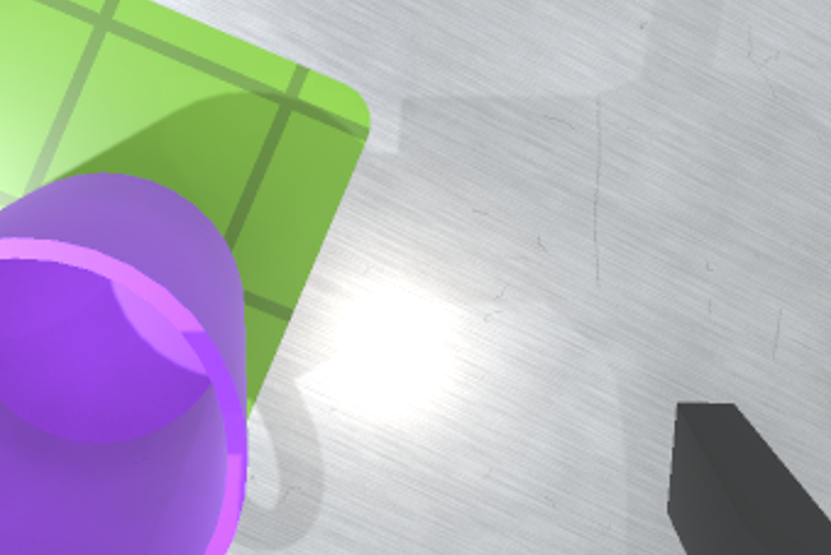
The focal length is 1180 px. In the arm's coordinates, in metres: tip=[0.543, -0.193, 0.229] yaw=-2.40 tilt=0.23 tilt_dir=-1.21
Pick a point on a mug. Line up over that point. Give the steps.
Mug: pixel (42, 446)
Going straight down, the gripper lands at: (247, 265)
Error right in the image ≈ -0.047 m
Error up in the image ≈ -0.040 m
Image right, in the arm's axes = (cos(yaw), sin(yaw)) = (cos(-2.40), sin(-2.40)) = (-0.737, -0.675)
Image up, in the arm's axes = (-sin(yaw), cos(yaw)) = (0.675, -0.737)
Move = error right * image right + error up * image up = -0.047 * (-0.737, -0.675) + (-0.040) * (0.675, -0.737) = (0.008, 0.061) m
New position = tip + move = (0.543, -0.193) + (0.008, 0.061) = (0.551, -0.132) m
Length of the move = sqrt(0.008^2 + 0.061^2) = 0.062 m
Already lined up (within 0.02 m)? 0.062 >= 0.02, so no
